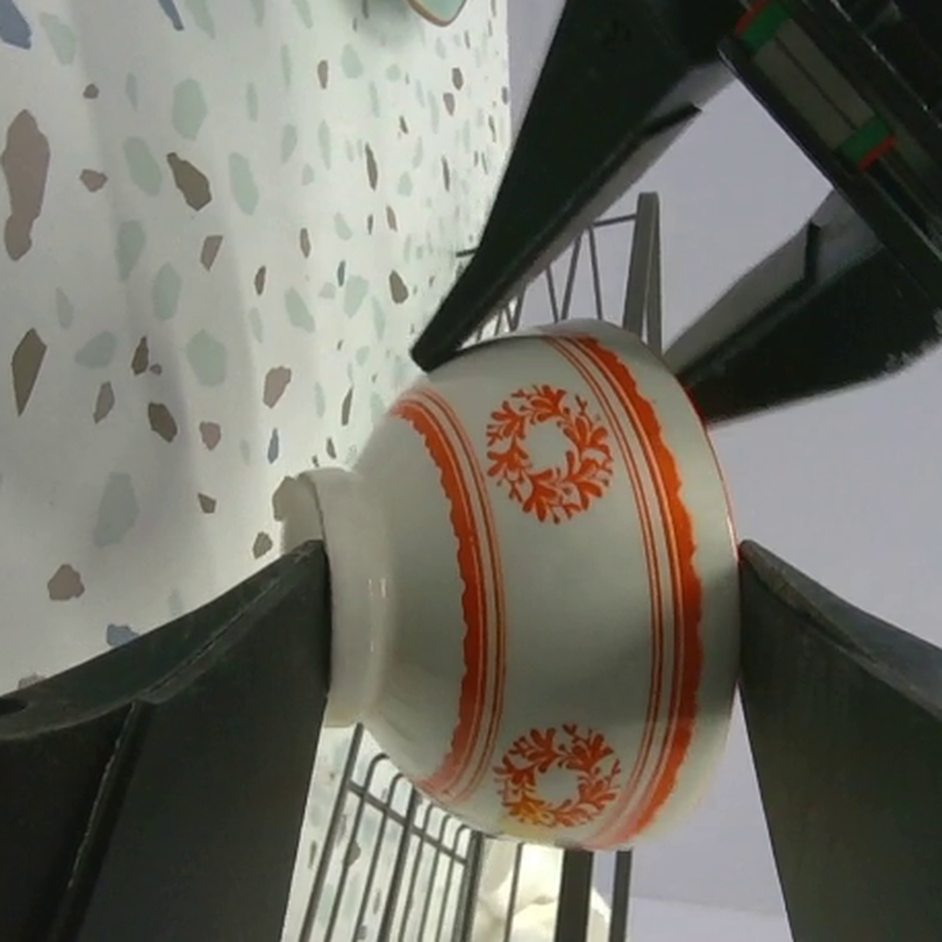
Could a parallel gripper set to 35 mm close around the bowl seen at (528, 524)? No
